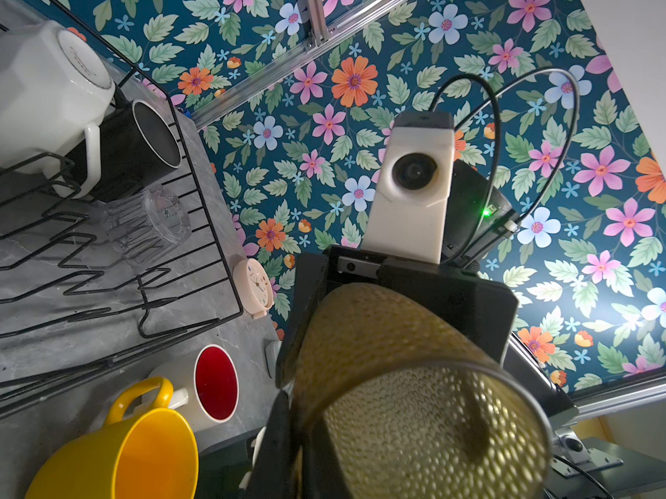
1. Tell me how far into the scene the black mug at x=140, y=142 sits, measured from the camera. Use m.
Around 0.278 m.
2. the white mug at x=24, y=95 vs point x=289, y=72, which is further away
Point x=289, y=72.
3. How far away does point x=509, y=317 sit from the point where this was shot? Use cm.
Around 14.8 cm.
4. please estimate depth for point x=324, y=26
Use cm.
Around 67.8 cm.
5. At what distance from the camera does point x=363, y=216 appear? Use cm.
Around 77.0 cm.
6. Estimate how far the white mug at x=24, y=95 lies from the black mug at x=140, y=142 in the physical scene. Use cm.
Around 9.5 cm.
